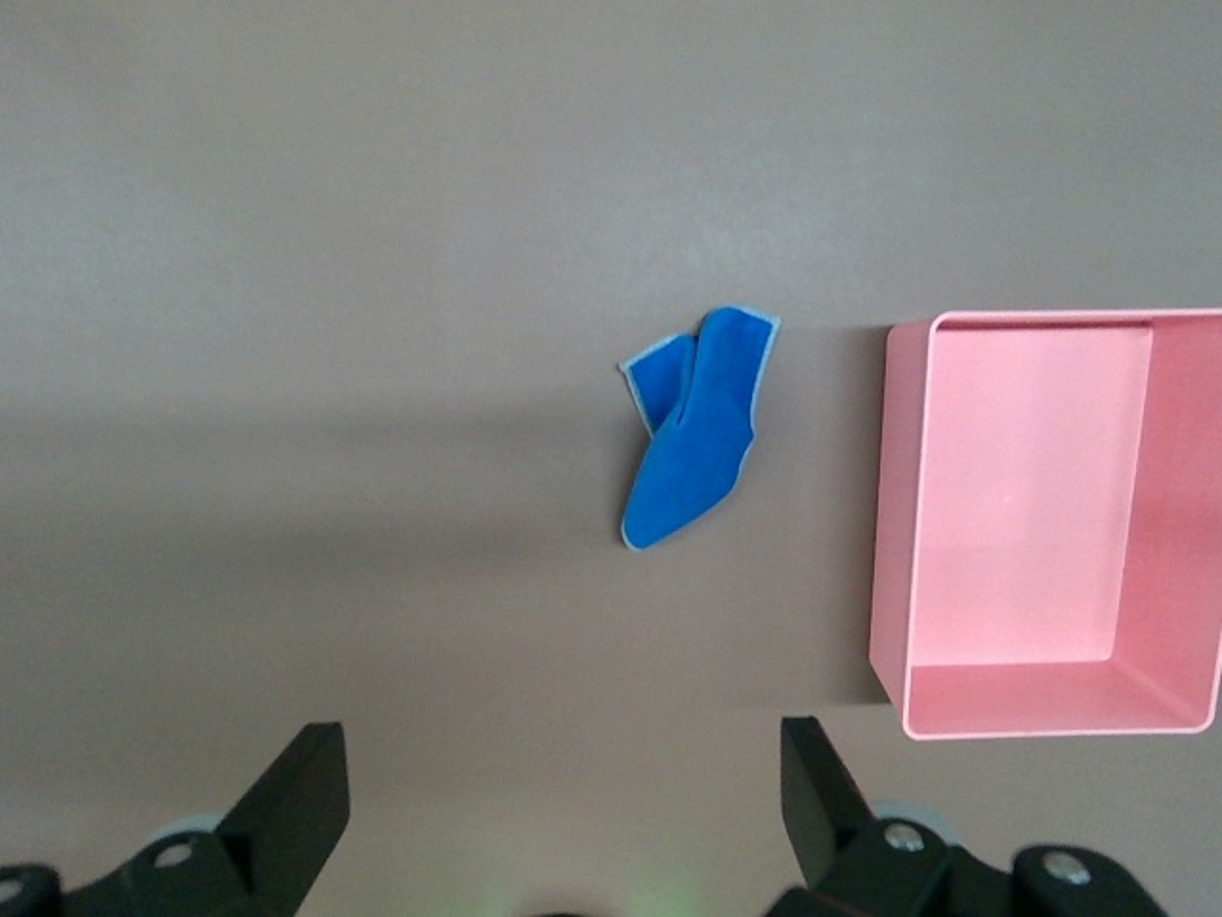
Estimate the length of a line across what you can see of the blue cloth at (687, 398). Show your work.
Real span ≈ 19.2 cm
Endpoints: (657, 542), (706, 314)
Span in pixels = √((706 − 657)² + (542 − 314)²) = 233 px
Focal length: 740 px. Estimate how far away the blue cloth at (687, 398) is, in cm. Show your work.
Depth = focal length × real span ÷ span in pixels = 740 × 19.2 ÷ 233 = 61.0 cm
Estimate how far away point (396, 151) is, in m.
0.570
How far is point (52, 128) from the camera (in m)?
0.564
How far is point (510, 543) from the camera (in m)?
0.634
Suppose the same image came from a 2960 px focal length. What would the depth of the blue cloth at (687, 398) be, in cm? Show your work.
Depth = focal length × real span ÷ span in pixels = 2960 × 19.2 ÷ 233 = 243.9 cm
